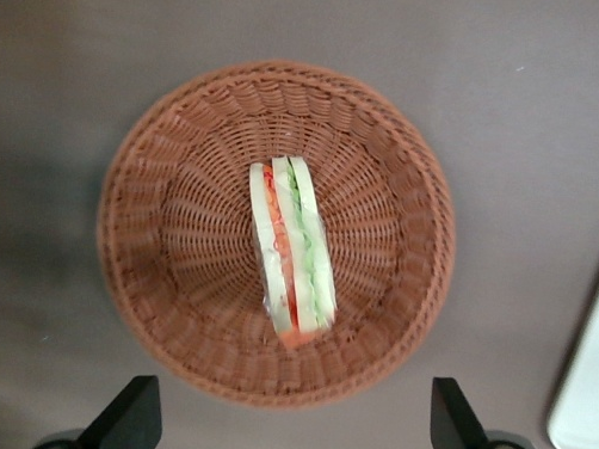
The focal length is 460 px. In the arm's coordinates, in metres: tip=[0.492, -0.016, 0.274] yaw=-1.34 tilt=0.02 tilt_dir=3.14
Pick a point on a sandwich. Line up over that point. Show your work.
Sandwich: at (291, 248)
Going straight down, the gripper lands at: (317, 260)
Error right in the image ~ -0.018 m
Error up in the image ~ 0.009 m
Image right, in the arm's axes = (cos(yaw), sin(yaw)) = (cos(-1.34), sin(-1.34)) = (0.229, -0.973)
Image up, in the arm's axes = (-sin(yaw), cos(yaw)) = (0.973, 0.229)
Move = error right * image right + error up * image up = -0.018 * (0.229, -0.973) + 0.009 * (0.973, 0.229) = (0.005, 0.020) m
Goal = tip + move = (0.492, -0.016) + (0.005, 0.020) = (0.497, 0.004) m
Length of the move = sqrt(0.005**2 + 0.020**2) = 0.021 m
Already lined up (within 0.02 m)? 0.021 >= 0.02, so no
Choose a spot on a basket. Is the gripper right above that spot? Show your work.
Basket: at (187, 253)
Going straight down, the gripper lands at: (317, 260)
Error right in the image ~ -0.121 m
Error up in the image ~ -0.012 m
Image right, in the arm's axes = (cos(yaw), sin(yaw)) = (cos(-1.34), sin(-1.34)) = (0.229, -0.973)
Image up, in the arm's axes = (-sin(yaw), cos(yaw)) = (0.973, 0.229)
Move = error right * image right + error up * image up = -0.121 * (0.229, -0.973) + (-0.012) * (0.973, 0.229) = (-0.039, 0.115) m
Goal = tip + move = (0.492, -0.016) + (-0.039, 0.115) = (0.453, 0.099) m
Length of the move = sqrt((-0.039)**2 + 0.115**2) = 0.121 m
Lined up (within 0.02 m)? 0.121 >= 0.02, so no
